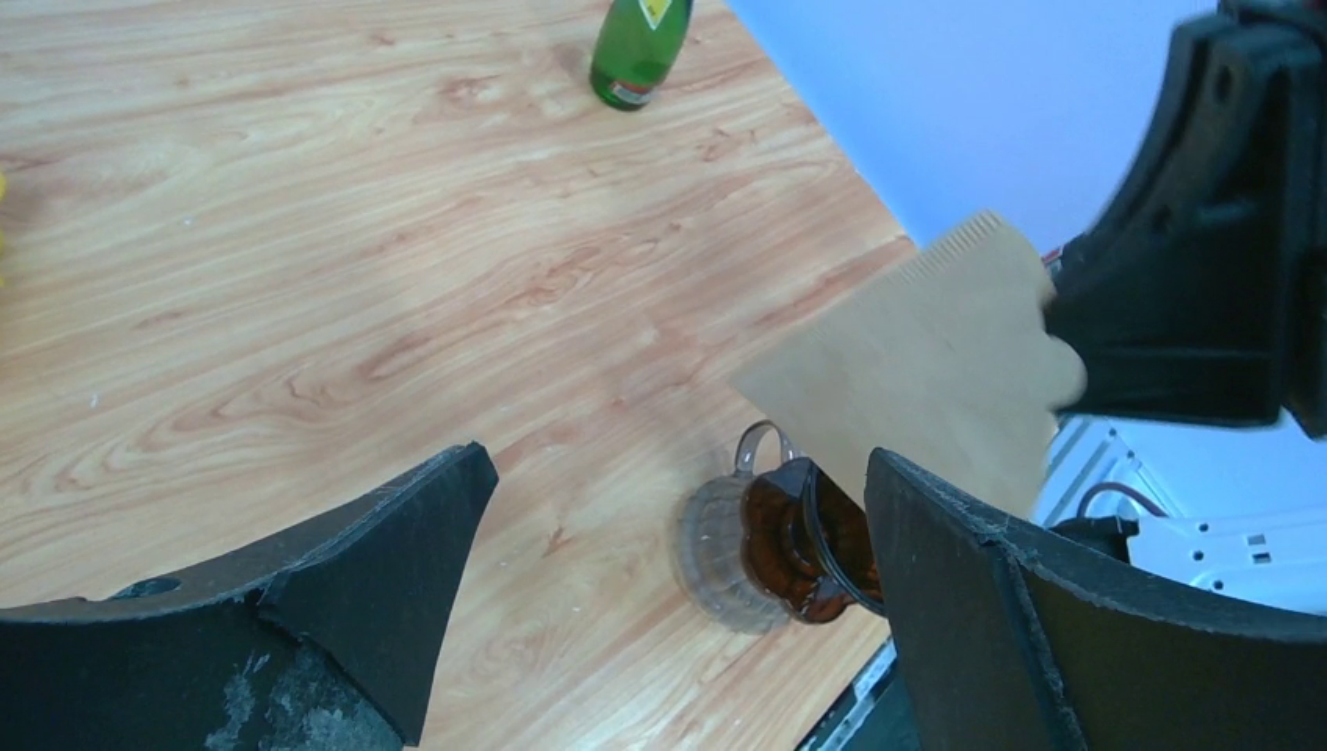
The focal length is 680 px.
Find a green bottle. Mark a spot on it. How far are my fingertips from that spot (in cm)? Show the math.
Where the fingertips would meet: at (669, 460), depth ~ 14.9 cm
Green bottle: at (642, 35), depth ~ 54.8 cm
Ahead = object depth - fingertip depth = 54.8 - 14.9 = 39.9 cm
Right of the fingertips ~ -2.6 cm
Down from the fingertips ~ -29.9 cm
Total distance = sqrt(ahead**2 + right**2 + down**2) = sqrt(39.9**2 + (-2.6)**2 + (-29.9)**2) = 49.9 cm
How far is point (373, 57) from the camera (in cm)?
53.2
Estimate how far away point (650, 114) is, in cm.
63.7
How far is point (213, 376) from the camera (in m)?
0.393
